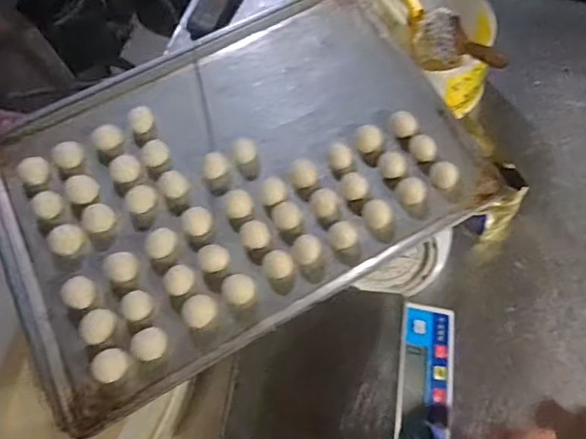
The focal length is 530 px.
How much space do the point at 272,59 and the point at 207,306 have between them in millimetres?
294

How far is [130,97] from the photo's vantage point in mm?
604

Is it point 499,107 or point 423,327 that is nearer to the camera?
point 423,327

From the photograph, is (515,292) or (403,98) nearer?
(403,98)

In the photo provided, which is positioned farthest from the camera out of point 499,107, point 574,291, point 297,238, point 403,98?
point 499,107

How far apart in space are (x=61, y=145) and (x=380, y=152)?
334 mm

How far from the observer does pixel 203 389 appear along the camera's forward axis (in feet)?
2.272

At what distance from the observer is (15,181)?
23.40 inches

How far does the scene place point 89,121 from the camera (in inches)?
23.54

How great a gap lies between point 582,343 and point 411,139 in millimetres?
343

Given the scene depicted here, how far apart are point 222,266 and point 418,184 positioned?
20.7 centimetres

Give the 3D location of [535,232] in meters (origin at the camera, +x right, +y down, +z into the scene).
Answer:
(0.326, 0.018, 0.663)

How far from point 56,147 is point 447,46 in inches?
18.83

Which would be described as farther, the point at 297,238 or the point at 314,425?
the point at 314,425

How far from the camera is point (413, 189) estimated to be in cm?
51.6

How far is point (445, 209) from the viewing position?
0.511 metres

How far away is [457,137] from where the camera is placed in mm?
540

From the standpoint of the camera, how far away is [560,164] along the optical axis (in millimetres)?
686

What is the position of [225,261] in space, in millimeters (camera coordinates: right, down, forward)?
(-60, 39, 522)

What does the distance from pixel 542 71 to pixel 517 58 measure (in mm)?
44

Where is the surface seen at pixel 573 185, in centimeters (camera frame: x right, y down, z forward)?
(39.0, -4.6, 67.5)

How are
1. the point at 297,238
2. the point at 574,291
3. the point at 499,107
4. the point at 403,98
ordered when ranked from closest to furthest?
the point at 297,238, the point at 403,98, the point at 574,291, the point at 499,107

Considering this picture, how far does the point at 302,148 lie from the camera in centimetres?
56.3
